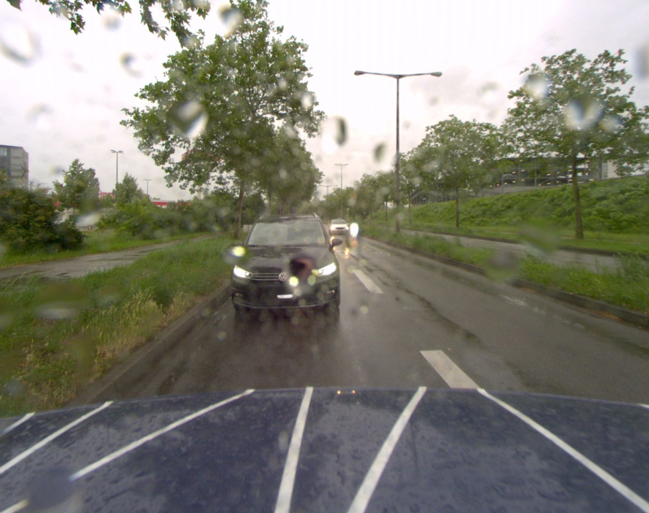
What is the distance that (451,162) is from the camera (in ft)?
115

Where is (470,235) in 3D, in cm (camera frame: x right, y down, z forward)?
(1134, -172, 2656)

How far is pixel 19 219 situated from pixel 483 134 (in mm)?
32627

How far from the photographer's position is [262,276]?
506cm

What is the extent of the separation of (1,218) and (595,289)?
60.5 ft

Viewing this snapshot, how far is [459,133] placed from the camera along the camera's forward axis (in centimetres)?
2979

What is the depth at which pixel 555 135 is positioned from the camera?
19.0 m

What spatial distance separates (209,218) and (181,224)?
396 centimetres

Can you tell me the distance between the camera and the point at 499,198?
2250 inches

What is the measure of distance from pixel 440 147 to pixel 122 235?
27099mm

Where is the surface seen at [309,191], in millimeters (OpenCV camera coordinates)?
(-2821, -11459, 58201)

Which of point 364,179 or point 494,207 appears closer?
point 494,207

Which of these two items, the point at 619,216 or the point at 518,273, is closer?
the point at 518,273

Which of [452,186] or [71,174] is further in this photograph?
[452,186]

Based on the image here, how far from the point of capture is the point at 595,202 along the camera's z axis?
34865 mm

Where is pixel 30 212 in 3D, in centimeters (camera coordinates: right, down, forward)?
(-1176, -174, 1272)

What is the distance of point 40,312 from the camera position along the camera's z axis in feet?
17.2

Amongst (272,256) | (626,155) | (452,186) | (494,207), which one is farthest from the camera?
(494,207)

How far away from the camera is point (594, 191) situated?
37.8m

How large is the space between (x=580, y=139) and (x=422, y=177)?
15.1 m

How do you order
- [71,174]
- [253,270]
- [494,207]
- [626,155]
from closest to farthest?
1. [253,270]
2. [626,155]
3. [71,174]
4. [494,207]

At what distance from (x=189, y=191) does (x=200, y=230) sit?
544 inches

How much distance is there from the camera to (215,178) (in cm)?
1906
